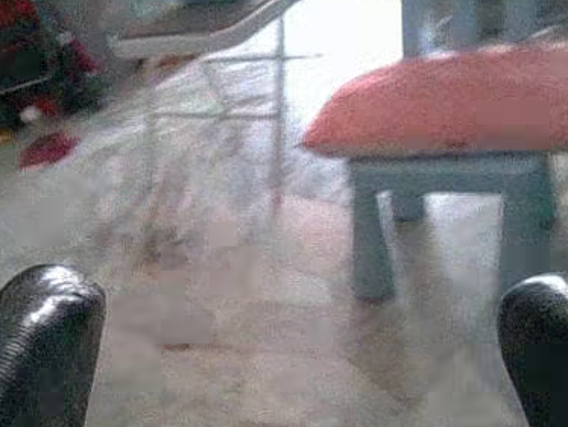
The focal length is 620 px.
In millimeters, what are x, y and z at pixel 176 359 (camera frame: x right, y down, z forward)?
(-198, 269, 1121)

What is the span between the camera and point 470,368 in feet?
3.13

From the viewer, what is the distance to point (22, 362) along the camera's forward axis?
0.07m

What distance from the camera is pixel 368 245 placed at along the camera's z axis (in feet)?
3.51

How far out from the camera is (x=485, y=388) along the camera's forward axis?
92.2 cm

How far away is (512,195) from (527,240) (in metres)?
0.09

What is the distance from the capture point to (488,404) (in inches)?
35.36

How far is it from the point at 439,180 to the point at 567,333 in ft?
2.87

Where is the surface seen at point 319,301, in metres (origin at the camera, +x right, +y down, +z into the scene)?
(0.066, 0.166, 1.155)

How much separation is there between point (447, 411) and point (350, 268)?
0.38 metres

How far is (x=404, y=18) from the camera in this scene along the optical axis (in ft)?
3.58

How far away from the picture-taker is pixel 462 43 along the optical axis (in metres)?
1.06

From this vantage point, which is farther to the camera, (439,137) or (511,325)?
(439,137)

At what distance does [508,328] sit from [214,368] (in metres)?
1.02

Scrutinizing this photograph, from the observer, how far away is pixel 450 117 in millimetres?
928

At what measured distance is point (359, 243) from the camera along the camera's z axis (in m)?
1.08

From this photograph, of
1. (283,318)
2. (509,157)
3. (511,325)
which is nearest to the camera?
(511,325)

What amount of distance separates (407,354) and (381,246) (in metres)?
0.19

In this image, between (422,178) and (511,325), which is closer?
(511,325)

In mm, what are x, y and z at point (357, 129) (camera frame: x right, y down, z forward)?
(112, -127, 975)

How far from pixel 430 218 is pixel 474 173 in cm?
37.1

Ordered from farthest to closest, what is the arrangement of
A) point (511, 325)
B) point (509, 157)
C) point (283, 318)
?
point (283, 318) → point (509, 157) → point (511, 325)
